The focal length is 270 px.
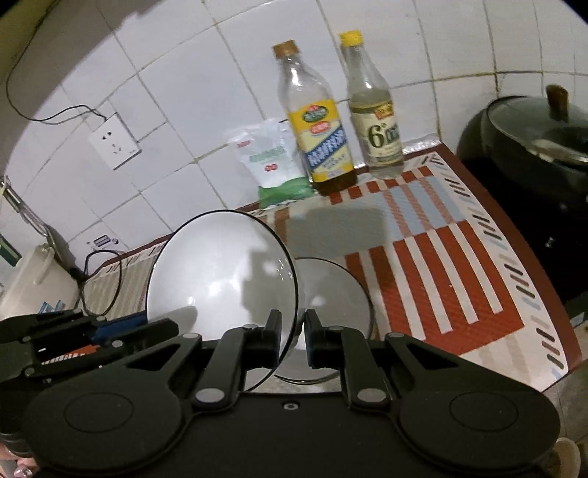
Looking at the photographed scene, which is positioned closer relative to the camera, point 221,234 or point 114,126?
point 221,234

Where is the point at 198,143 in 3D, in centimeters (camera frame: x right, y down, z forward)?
(-16.5, -20.3, 44.6)

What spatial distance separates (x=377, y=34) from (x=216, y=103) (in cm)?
28.9

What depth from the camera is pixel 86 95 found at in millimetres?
332

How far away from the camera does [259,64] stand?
34.9 centimetres

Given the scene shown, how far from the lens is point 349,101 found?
1.208 feet

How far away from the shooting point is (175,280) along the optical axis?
182 mm

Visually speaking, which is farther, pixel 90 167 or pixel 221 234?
pixel 90 167

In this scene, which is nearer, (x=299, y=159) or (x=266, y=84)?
(x=266, y=84)

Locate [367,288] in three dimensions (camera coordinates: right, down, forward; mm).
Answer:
(95, 40, 323)

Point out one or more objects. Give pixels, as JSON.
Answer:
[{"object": "white appliance", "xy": [33, 279]}]

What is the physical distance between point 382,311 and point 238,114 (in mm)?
376

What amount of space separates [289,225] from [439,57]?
1.335 feet

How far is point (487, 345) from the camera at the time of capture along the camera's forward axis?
8.59 inches

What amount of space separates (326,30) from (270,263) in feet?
1.235

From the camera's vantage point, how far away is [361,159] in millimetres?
473

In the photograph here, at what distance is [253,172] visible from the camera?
47.0 centimetres

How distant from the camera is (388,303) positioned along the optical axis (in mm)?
300
